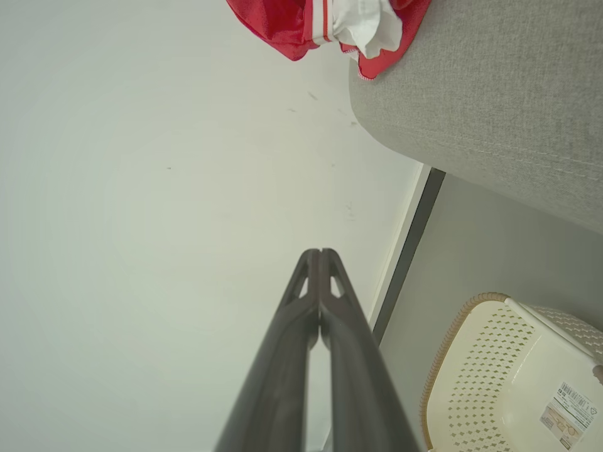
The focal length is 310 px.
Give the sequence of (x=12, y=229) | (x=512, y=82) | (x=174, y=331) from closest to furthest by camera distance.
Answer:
1. (x=512, y=82)
2. (x=12, y=229)
3. (x=174, y=331)

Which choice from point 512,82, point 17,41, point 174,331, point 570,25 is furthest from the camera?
point 174,331

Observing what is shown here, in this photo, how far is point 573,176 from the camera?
0.489ft

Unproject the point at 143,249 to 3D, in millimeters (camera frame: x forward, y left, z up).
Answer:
(680, 338, -52)

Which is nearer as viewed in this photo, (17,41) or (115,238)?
(17,41)

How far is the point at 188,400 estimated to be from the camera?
88.0 centimetres

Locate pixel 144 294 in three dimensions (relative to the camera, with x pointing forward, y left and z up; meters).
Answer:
(0.724, 0.362, -0.160)

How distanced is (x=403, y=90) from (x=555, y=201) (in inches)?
6.60

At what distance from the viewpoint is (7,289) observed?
2.190 ft

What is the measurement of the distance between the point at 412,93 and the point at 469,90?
0.078 meters

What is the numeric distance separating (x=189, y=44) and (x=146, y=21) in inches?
2.72

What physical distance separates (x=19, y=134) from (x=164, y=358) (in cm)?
57.9

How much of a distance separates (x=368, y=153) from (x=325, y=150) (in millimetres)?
93

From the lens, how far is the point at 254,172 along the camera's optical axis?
64.4cm

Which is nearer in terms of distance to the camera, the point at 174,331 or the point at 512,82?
the point at 512,82

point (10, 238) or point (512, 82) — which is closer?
point (512, 82)

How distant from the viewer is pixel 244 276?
73.8 centimetres

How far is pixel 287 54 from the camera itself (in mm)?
296

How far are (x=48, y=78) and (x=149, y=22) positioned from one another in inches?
7.58

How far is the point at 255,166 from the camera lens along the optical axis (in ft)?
2.097

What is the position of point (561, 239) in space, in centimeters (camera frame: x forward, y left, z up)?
(41.9, -39.6, -1.9)

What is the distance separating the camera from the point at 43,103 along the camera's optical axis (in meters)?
0.549

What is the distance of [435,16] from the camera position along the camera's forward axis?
0.745ft
